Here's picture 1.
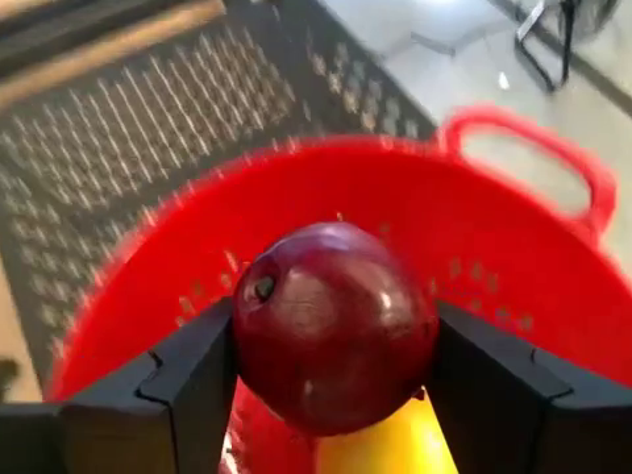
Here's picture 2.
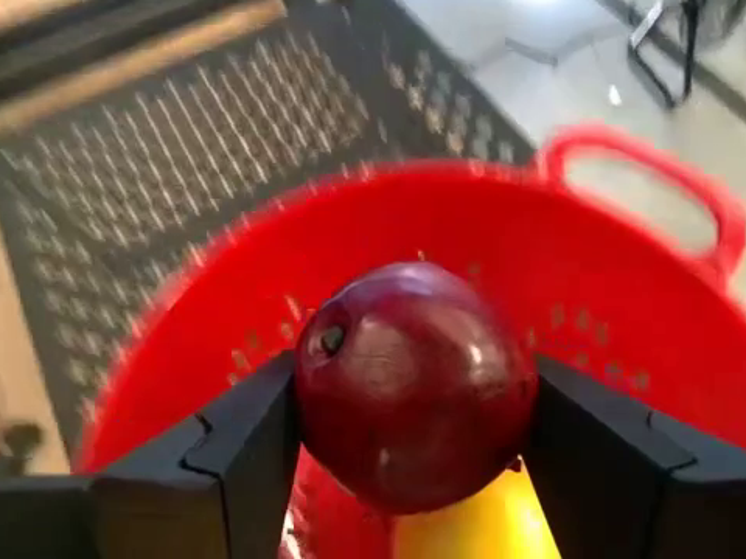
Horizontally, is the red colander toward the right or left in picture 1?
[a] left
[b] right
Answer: b
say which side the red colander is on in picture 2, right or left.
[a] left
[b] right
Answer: b
